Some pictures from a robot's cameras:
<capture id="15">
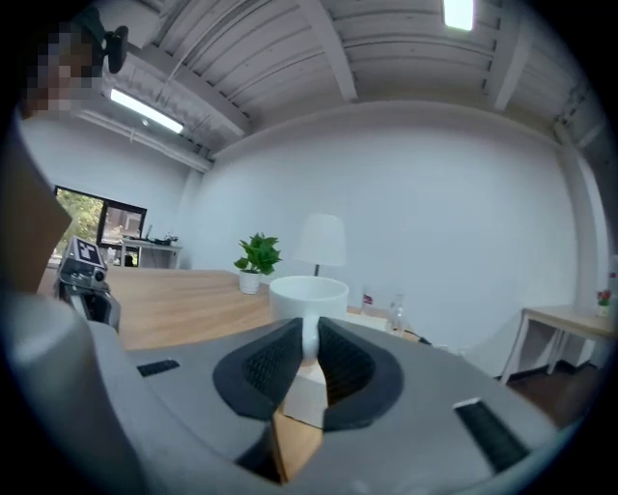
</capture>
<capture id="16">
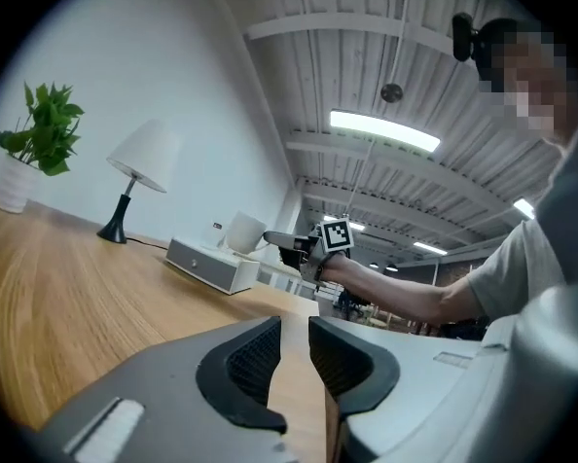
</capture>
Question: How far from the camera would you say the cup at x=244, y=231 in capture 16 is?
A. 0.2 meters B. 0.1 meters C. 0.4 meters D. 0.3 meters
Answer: D. 0.3 meters

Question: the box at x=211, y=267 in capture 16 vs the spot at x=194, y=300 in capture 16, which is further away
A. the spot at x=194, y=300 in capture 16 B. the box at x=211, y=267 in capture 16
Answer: B. the box at x=211, y=267 in capture 16

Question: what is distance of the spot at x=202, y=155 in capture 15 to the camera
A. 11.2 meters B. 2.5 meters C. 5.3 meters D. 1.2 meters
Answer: B. 2.5 meters

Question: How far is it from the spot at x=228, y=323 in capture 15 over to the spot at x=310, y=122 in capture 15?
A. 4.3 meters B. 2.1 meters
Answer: B. 2.1 meters

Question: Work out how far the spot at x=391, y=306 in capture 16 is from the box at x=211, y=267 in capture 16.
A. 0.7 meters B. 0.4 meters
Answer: B. 0.4 meters

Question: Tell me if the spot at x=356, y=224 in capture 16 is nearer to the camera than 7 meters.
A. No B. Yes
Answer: B. Yes

